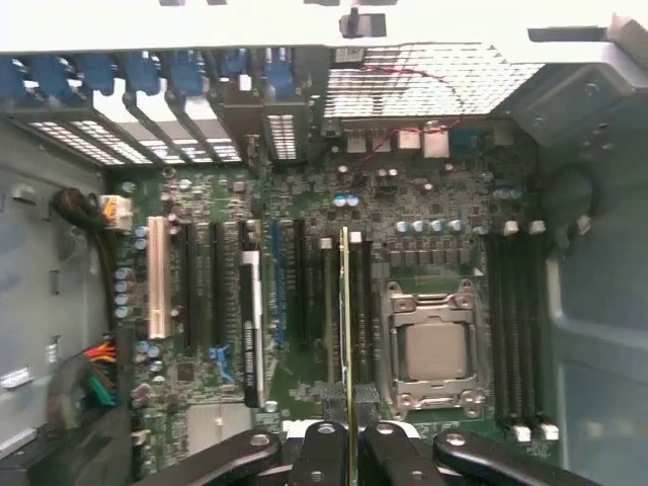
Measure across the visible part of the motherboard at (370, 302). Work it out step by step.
Real size ≈ 31.3 cm
Edges: (119, 320), (540, 291)
Apparent size = sqrt((540 - 119)^2 + (320 - 291)^2) = 422 px
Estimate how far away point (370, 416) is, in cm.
13.4
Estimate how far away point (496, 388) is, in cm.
29.6
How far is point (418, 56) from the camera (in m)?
0.186
